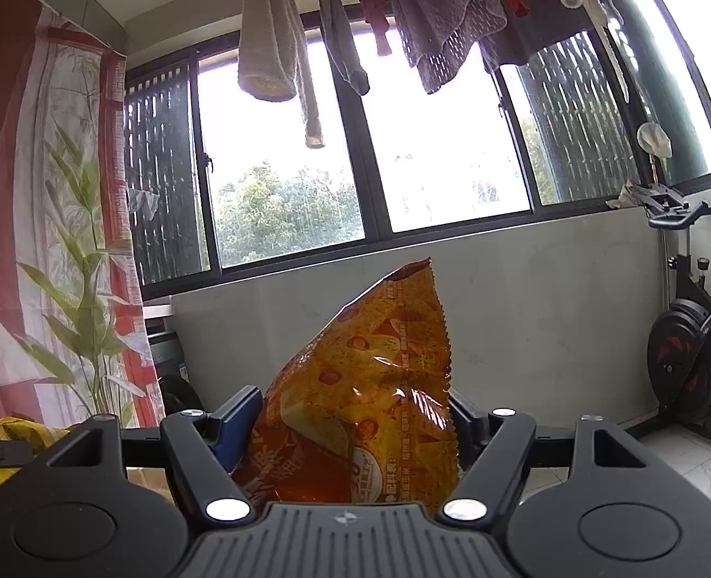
So how far is the spot at pixel x=691, y=235 from the spot at pixel x=611, y=332 (meters)? Roughly is fine.
0.6 metres.

What's the depth to the spot at pixel x=657, y=77 (meters)? Roughly is fine.
1.4 metres.

Find the distance between the spot at pixel x=371, y=428 and the camera. Give it in meters. Roughly is fine.
0.1 metres.

I'm checking: the spot at pixel x=611, y=332 further than 2.2 metres from the camera?
No.

